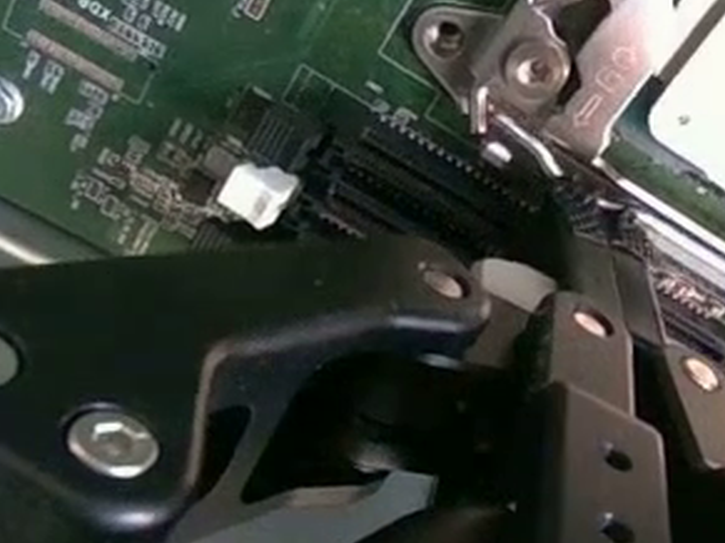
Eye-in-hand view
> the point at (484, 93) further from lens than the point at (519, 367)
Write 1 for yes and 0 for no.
1
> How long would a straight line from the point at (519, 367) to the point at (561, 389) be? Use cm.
1.5 cm
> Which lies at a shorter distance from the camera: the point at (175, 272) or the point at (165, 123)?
The point at (175, 272)
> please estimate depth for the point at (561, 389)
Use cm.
9.7 cm
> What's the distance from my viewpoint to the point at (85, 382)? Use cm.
7.8 cm
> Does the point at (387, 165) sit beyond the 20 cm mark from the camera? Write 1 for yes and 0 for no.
0
